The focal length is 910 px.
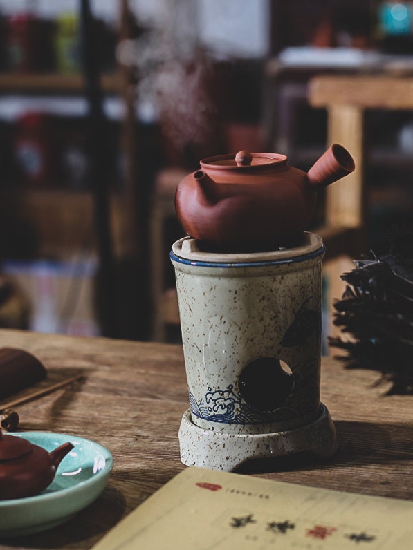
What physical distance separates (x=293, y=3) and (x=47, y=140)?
119 cm

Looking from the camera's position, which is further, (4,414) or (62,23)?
(62,23)

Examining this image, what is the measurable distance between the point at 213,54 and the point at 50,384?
280 cm

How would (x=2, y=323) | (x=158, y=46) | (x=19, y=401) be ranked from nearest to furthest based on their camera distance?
1. (x=19, y=401)
2. (x=2, y=323)
3. (x=158, y=46)

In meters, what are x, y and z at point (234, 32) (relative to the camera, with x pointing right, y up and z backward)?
(0.12, 1.06, -3.94)

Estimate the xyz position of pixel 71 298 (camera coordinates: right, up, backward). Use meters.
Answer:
(-0.56, -0.10, -3.77)

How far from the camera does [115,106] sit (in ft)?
13.3

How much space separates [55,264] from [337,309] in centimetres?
316

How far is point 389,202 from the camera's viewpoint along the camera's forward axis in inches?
137

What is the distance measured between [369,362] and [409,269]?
0.12m

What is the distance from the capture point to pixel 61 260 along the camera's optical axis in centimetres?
394

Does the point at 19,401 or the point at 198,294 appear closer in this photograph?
the point at 198,294

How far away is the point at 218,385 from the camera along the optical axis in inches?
33.7

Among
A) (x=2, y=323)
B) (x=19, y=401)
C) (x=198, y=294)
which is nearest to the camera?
(x=198, y=294)

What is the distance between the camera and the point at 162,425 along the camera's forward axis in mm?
977

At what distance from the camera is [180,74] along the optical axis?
3.55 m

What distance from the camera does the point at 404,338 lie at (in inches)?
31.0

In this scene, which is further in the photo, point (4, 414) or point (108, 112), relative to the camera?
point (108, 112)

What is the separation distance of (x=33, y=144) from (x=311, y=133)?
3.94 ft

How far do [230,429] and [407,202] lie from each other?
9.07ft

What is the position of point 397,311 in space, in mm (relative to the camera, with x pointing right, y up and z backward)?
(171, -33, -815)

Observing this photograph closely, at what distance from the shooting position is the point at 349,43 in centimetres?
337

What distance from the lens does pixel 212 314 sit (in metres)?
0.84
